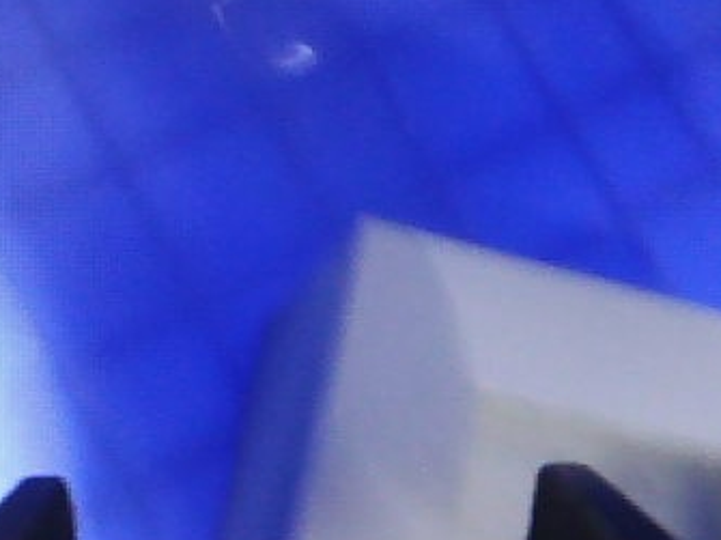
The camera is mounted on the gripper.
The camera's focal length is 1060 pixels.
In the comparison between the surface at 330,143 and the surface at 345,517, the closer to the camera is the surface at 345,517.
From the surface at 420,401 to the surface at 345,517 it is 0.8 in.
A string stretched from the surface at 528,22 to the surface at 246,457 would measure 5.2 in.
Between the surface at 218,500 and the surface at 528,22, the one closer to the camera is the surface at 218,500.
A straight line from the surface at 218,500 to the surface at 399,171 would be 3.4 in long.
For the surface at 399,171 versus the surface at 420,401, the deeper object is the surface at 399,171.
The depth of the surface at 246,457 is 8.4 in.
